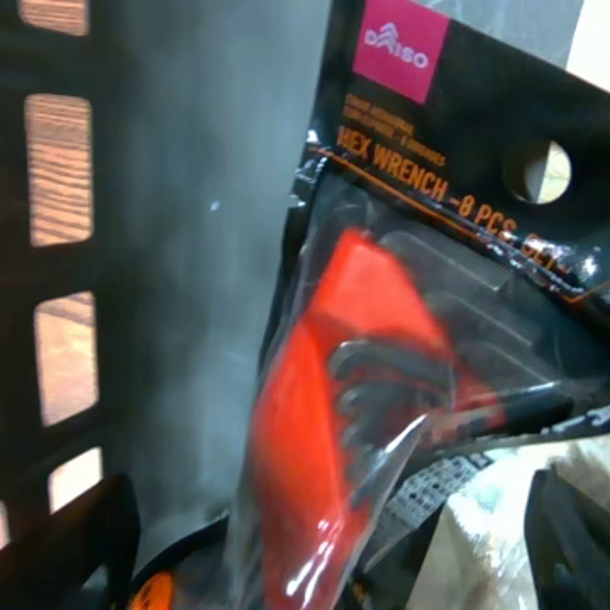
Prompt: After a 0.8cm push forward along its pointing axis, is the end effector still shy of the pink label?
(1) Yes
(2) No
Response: (1) Yes

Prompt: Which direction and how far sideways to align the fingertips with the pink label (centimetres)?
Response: Right by 1.1cm.

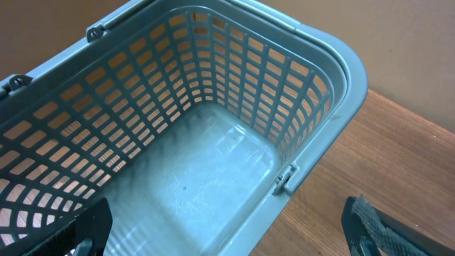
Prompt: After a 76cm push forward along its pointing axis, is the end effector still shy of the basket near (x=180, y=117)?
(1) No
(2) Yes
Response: (1) No

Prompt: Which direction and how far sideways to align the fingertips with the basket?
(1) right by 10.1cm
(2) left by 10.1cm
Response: (2) left by 10.1cm

